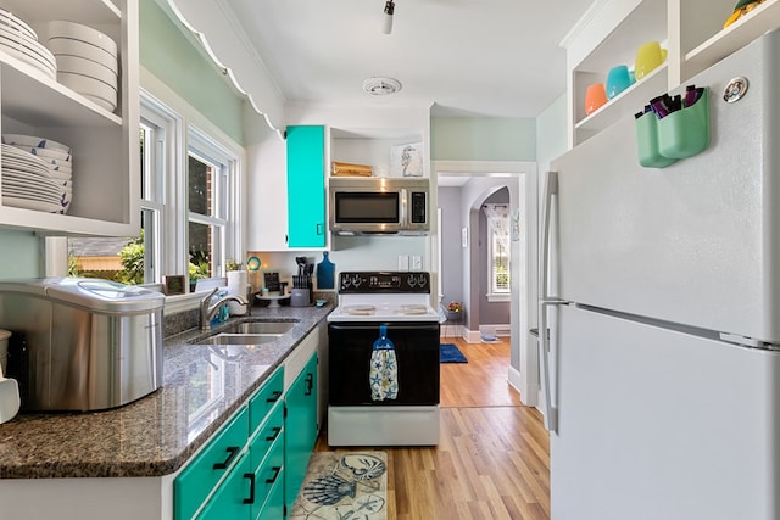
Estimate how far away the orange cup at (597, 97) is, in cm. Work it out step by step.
Edges: (593, 83), (593, 112)
Physical size: about 13.8 cm
Size in the image = 112 - 83 = 29 px
Focal length: about 370 px
Depth = focal length * physical size / size in the image = 370 * 13.8 / 29 = 176.1 cm
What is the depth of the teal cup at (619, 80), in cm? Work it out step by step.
Edges: (617, 65), (617, 96)
Physical size: about 13.2 cm
Size in the image = 96 - 65 = 31 px
Depth = focal length * physical size / size in the image = 370 * 13.2 / 31 = 157.5 cm
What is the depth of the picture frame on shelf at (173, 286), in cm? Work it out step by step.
Edges: (163, 285), (186, 285)
Physical size: about 11.4 cm
Size in the image = 186 - 163 = 23 px
Depth = focal length * physical size / size in the image = 370 * 11.4 / 23 = 183.4 cm
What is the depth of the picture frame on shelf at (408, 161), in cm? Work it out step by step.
Edges: (406, 144), (406, 176)
Physical size: about 25.3 cm
Size in the image = 176 - 144 = 32 px
Depth = focal length * physical size / size in the image = 370 * 25.3 / 32 = 292.5 cm
